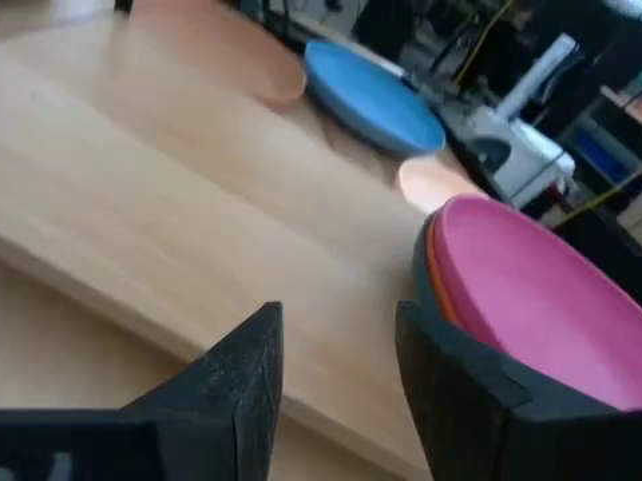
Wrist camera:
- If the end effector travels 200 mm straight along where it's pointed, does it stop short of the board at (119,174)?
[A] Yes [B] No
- B
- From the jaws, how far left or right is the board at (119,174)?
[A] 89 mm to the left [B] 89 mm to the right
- A
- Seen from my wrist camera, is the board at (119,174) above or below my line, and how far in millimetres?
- 19 mm up.
